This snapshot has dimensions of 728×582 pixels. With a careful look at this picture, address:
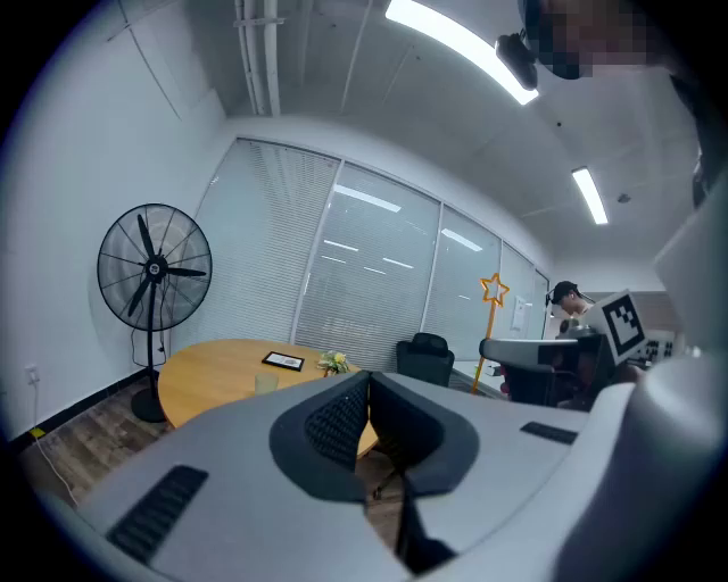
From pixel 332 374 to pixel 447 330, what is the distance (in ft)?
4.201

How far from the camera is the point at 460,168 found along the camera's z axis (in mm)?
1792

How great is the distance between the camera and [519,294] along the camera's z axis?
2051 millimetres

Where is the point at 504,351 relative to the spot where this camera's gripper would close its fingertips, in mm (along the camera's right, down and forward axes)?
(141, 14, 40)

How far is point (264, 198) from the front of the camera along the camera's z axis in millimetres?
1196

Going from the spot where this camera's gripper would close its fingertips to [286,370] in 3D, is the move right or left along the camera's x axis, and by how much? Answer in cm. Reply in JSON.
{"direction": "left", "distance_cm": 40.5}

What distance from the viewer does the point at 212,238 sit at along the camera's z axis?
1070 mm

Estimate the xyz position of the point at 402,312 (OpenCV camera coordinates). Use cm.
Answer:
(31.8, 20.2, 149.8)

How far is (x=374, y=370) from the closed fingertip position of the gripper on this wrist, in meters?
1.462

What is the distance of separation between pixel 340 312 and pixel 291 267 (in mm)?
520

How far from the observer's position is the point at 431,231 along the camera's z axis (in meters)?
1.609

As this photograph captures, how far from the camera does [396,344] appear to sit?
1.469m

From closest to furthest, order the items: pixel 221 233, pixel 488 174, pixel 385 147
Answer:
pixel 221 233, pixel 385 147, pixel 488 174

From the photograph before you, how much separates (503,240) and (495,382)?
1.892m

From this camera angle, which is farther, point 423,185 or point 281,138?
point 423,185

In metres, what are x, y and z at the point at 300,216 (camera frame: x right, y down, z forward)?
(-0.531, -0.593, 1.285)

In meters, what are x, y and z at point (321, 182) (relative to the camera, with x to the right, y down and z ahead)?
(-0.391, -0.934, 1.330)

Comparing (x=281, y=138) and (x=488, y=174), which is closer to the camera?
(x=281, y=138)

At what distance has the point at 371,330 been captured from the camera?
1420mm

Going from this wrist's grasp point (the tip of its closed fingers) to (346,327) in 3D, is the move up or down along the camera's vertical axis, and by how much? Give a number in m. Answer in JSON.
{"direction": "down", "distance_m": 0.260}

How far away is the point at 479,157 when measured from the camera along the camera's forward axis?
1837mm

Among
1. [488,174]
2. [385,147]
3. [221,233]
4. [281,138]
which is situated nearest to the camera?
[221,233]

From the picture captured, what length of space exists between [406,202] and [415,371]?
5.022 ft

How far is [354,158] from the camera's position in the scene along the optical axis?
4.586 feet

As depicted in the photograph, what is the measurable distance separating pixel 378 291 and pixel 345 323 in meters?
0.382

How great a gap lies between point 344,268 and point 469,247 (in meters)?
1.437
